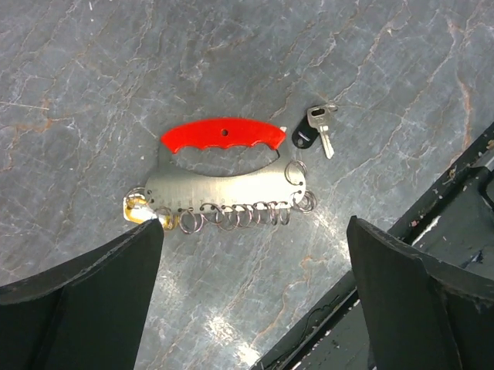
Q1. Swinging the camera to the left, is the brassy key at x=135, y=208 lost from view later or earlier than the middle of the current shot?
a: later b: earlier
A1. a

Q2. A tray lid slides in from the camera's right side. Which is hidden first: the brassy key at x=135, y=208 or the small silver key at x=322, y=132?
a: the brassy key b: the small silver key
A2. b

Q3. From the wrist camera's view, on which side of the gripper, right or left, could another object sit without sharing the small silver key at x=322, y=132's side?
a: right b: left
A3. b

